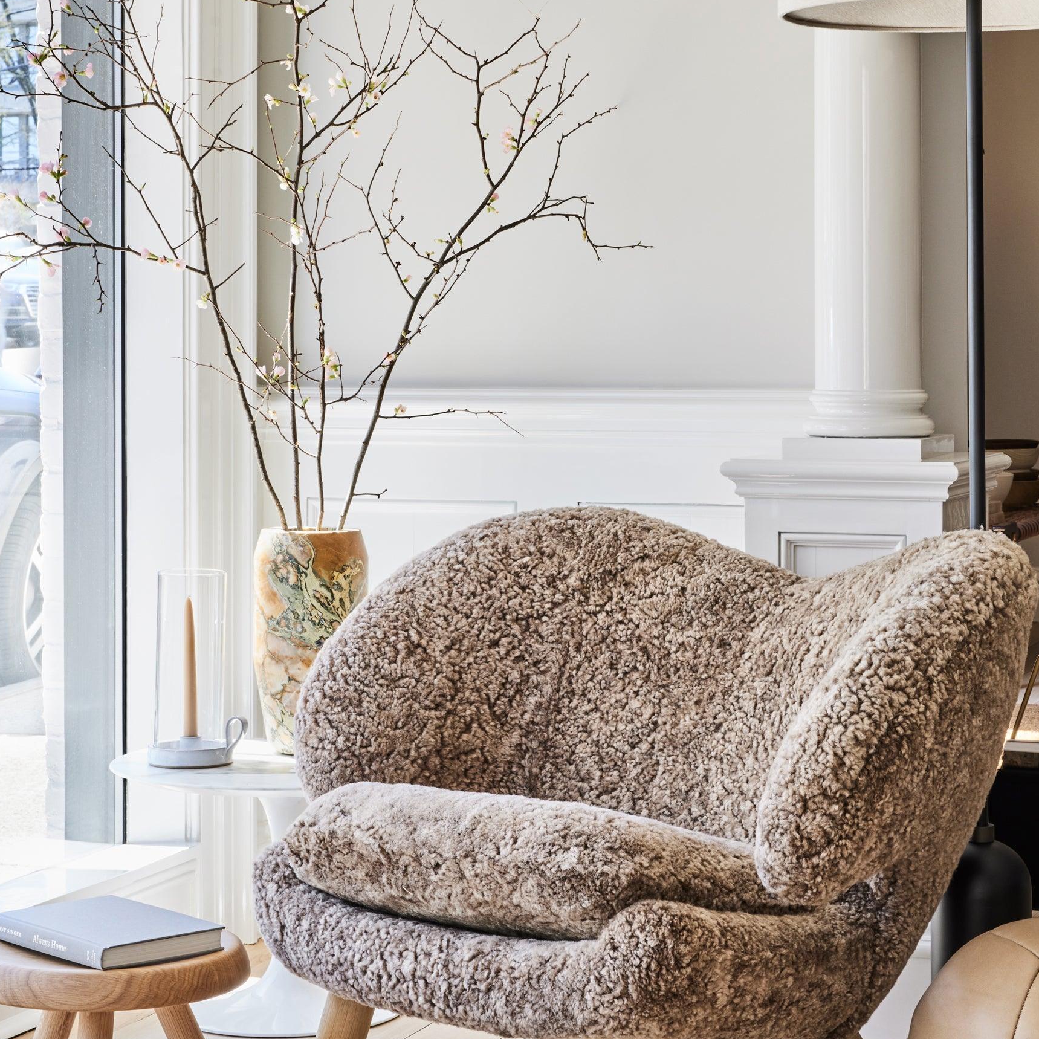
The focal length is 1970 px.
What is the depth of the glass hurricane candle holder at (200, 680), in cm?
312.9
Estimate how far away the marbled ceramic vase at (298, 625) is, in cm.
301.8
